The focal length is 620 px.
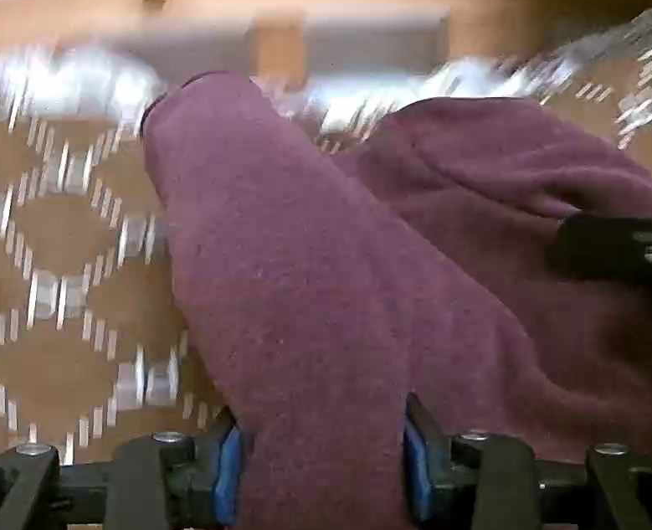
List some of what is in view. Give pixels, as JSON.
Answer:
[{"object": "small maroon fleece garment", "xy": [316, 268]}]

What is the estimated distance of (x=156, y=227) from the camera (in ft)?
1.264

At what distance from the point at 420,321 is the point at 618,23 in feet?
1.996

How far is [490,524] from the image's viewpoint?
75mm

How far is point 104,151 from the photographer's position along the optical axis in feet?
1.351

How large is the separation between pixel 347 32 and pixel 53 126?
28.6cm

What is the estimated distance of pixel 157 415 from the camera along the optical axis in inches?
11.27

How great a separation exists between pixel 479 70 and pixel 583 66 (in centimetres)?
10.3

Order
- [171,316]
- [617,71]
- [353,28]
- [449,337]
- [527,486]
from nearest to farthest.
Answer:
[527,486], [449,337], [171,316], [617,71], [353,28]

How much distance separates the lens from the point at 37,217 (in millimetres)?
356

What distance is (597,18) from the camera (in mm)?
593

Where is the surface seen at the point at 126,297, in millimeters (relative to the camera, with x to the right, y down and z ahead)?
(-113, 19, 344)

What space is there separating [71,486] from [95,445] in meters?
0.194

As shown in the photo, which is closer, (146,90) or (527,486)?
(527,486)

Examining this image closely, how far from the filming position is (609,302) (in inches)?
6.43

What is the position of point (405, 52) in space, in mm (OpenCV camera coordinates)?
(77, -207, 582)

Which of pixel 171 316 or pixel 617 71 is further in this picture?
pixel 617 71

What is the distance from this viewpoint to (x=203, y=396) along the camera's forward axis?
0.296 metres
